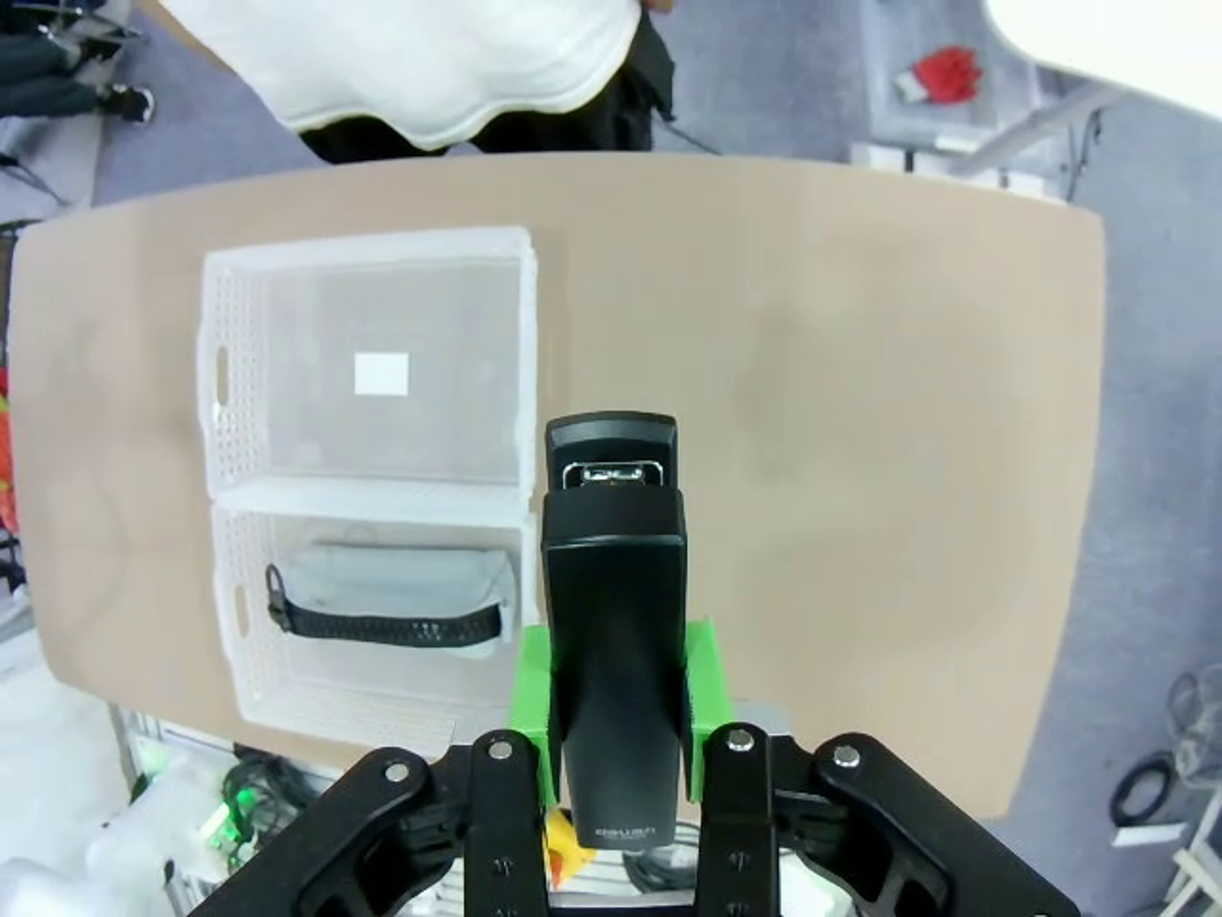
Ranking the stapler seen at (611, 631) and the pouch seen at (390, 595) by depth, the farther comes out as the pouch.
